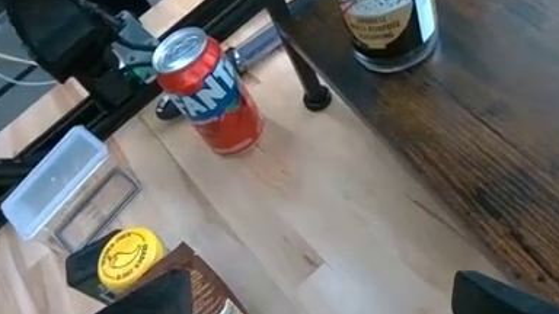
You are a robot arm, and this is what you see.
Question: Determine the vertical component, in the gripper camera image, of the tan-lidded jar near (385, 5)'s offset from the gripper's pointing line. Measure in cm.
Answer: That's 7 centimetres up, gripper frame.

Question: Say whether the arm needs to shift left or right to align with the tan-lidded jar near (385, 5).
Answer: Right, no doubt.

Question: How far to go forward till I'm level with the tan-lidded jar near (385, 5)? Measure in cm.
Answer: 21 centimetres in the pointing direction.

